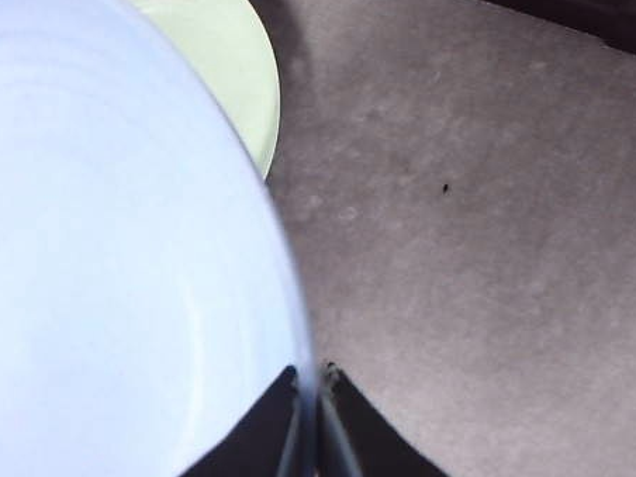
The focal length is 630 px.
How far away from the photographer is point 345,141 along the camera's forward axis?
0.37 m

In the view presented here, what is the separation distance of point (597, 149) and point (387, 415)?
7.00 inches

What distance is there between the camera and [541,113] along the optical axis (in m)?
0.33

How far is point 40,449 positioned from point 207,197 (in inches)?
3.85

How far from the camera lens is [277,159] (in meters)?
0.38

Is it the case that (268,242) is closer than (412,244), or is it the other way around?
(268,242)

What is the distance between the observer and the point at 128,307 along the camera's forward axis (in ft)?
0.58

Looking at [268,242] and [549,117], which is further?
[549,117]

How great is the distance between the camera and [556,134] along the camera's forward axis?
32.9 centimetres

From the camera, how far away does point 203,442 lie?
16.9 centimetres

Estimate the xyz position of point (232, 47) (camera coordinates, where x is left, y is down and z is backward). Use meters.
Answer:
(0.052, -0.116, -0.391)

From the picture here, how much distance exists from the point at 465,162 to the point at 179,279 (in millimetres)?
216

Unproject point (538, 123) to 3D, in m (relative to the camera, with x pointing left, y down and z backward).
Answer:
(-0.114, -0.060, -0.333)

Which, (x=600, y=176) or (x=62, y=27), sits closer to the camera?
(x=62, y=27)

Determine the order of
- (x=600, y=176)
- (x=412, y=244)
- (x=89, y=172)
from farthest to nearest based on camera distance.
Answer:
(x=412, y=244)
(x=600, y=176)
(x=89, y=172)

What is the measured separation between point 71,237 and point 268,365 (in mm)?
69

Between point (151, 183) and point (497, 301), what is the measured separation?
0.727 ft

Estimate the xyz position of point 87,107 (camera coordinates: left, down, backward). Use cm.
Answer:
(6.0, -3.4, -16.8)

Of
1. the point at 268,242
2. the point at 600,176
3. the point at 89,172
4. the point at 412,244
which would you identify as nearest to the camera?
the point at 268,242

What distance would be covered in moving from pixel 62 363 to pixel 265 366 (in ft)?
0.22

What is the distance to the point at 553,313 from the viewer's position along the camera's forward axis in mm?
324

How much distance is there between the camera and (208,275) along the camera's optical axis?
0.17 metres

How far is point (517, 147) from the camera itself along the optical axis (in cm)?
33.5
